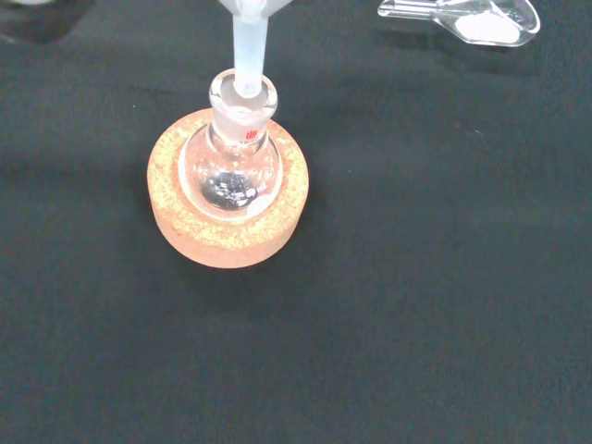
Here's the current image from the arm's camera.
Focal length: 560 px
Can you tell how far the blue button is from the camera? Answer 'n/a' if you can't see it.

n/a

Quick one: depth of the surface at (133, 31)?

13.1 in

